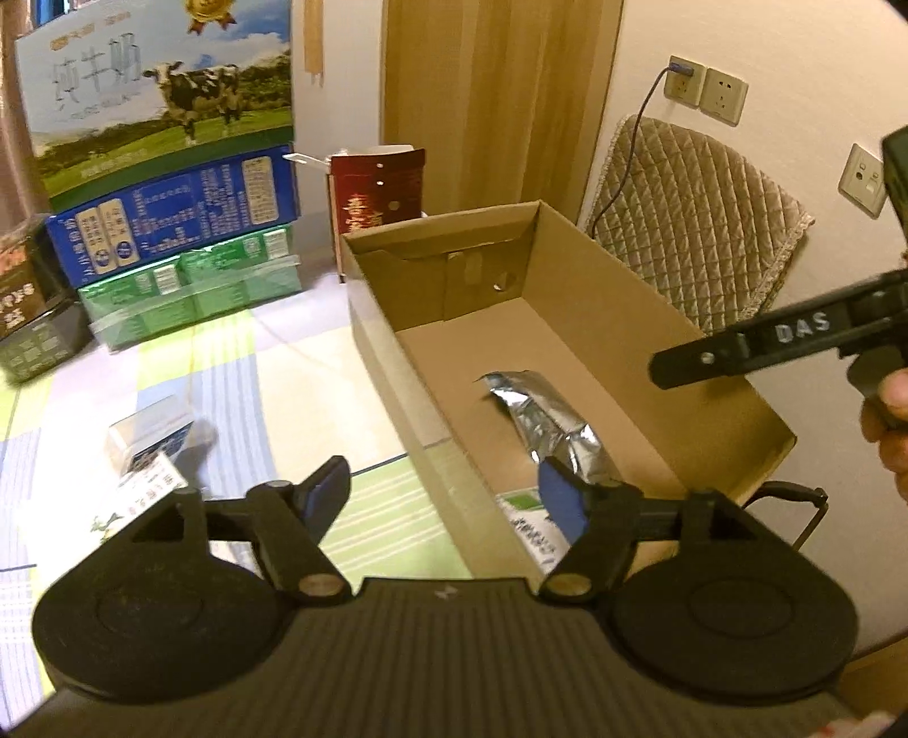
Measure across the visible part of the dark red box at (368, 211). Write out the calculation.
Actual size ~ 10.2 cm
Opposite edges: (330, 214), (422, 207)
Size in pixels = sqrt((422 - 330)**2 + (214 - 207)**2) = 92 px
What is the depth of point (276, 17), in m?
0.26
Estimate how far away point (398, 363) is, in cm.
26.8
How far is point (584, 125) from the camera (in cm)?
77.1
